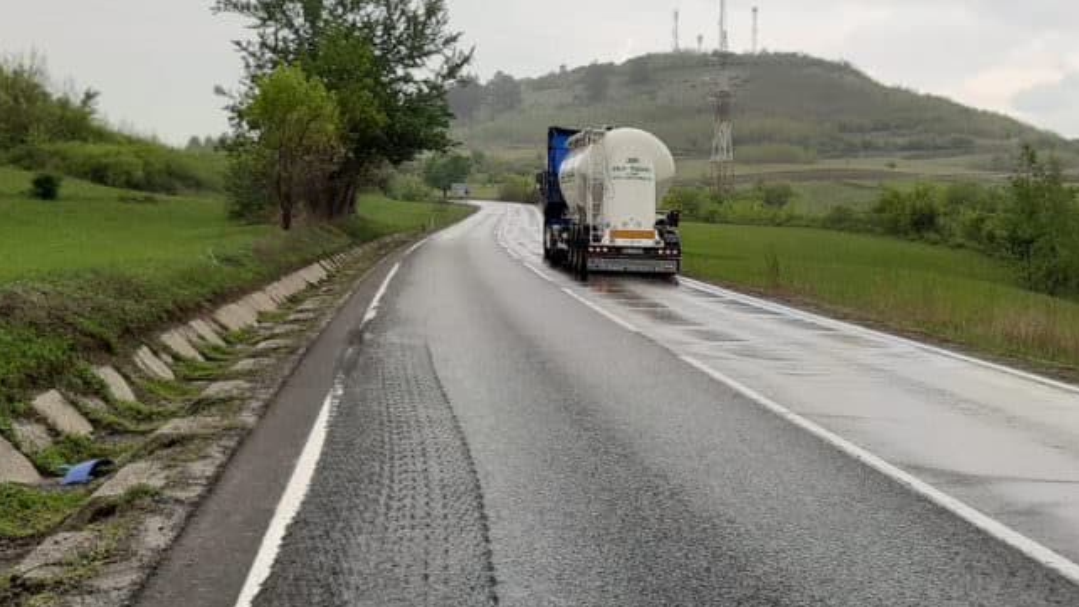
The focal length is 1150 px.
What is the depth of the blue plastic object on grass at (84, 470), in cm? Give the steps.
Opposite edges: (60, 480), (114, 463)
Physical span ≈ 39.3 cm
Apparent span = √((114 − 60)² + (480 − 463)²) = 57 px
Distance from the camera = focal length × physical span / apparent span = 1150 × 39.3 / 57 = 792.9 cm
